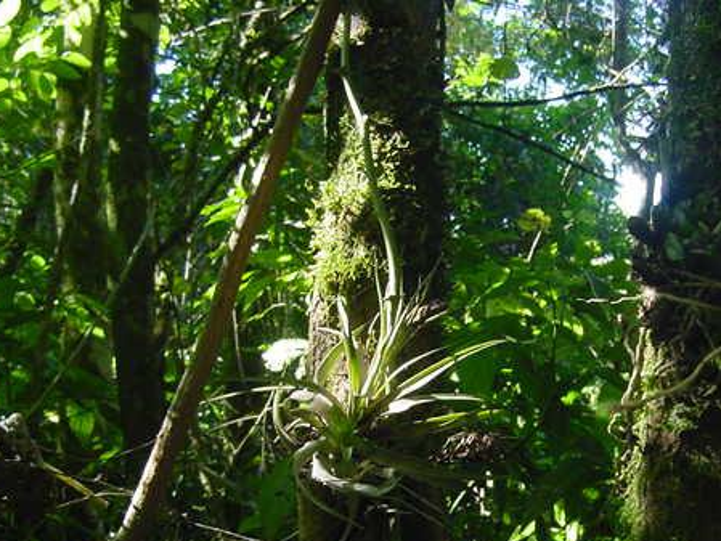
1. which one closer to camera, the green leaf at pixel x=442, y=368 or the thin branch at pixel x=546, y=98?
green leaf
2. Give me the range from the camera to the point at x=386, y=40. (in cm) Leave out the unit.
186.1
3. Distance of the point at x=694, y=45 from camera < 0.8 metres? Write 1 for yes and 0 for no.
0
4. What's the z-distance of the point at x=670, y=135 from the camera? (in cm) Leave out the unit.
172.3
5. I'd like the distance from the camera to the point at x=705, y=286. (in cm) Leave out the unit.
163.0
